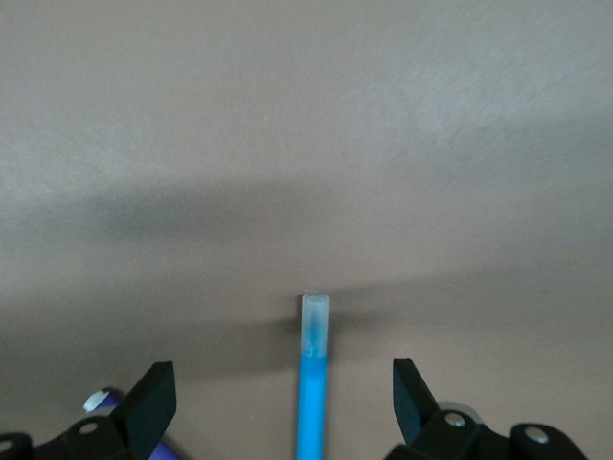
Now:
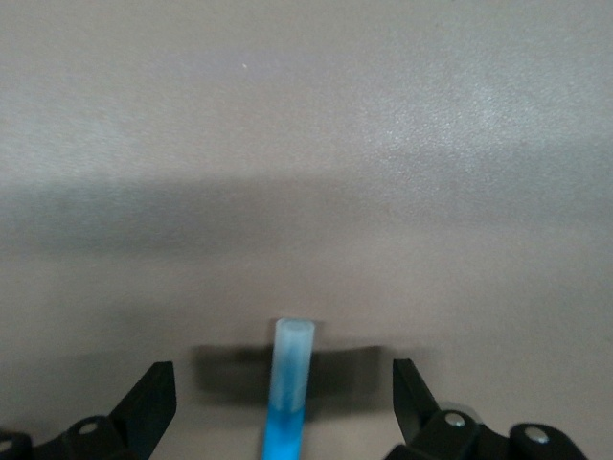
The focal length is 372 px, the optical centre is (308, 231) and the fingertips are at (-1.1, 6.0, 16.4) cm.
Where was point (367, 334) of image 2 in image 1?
[375, 302]
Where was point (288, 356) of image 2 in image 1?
[312, 321]
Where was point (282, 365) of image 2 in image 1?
[307, 327]
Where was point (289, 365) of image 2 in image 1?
[313, 328]
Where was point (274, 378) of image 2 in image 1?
[303, 337]
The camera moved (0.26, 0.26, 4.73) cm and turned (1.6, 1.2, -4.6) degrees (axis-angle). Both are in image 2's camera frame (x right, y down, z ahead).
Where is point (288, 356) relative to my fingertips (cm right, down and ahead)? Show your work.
In image 1: (312, 321)
Lens distortion: small
With the camera's turn undone = (312, 321) rotated by (-1.6, -1.2, 4.6) degrees = (297, 332)
Disparity in y = 332 - 356 = -24 px
Pixels from centre = 332 - 231 = 101 px
Depth = (focal length * move down - pixels from centre * move ahead) / disparity = (372 * 0.26 - 101 * 4.73) / (-24) = (96.72 - 477.73) / (-24) = -381.01 / (-24) = 15.9 cm
Right of the camera = (x - centre x) * depth / focal length = (288 - 308) * 15.9 / 372 = -0.9 cm
Down from the camera = (y - centre y) * depth / focal length = (356 - 231) * 15.9 / 372 = 5.3 cm
From the fingertips = (right, down, depth) - fingertips = (-0.9, 5.3, 15.9) - (-1.1, 6.0, 16.4) = (0.2, -0.7, -0.5) cm
Between the fingers? yes
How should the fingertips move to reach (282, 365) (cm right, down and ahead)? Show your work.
In image 1: (307, 327)
Lens distortion: small
With the camera's turn undone = (307, 327) rotated by (-1.6, -1.2, 4.6) degrees = (291, 337)
Disparity in y = 337 - 365 = -28 px
Pixels from centre = 337 - 231 = 106 px
Depth = (focal length * move down - pixels from centre * move ahead) / disparity = (372 * 0.26 - 106 * 4.73) / (-28) = (96.72 - 501.38) / (-28) = -404.66 / (-28) = 14.5 cm
Right of the camera = (x - centre x) * depth / focal length = (282 - 308) * 14.5 / 372 = -1.0 cm
Down from the camera = (y - centre y) * depth / focal length = (365 - 231) * 14.5 / 372 = 5.2 cm
From the fingertips = (right, down, depth) - fingertips = (-1.0, 5.2, 14.5) - (-1.1, 6.0, 16.4) = (0.1, -0.8, -1.9) cm
Between the fingers? yes
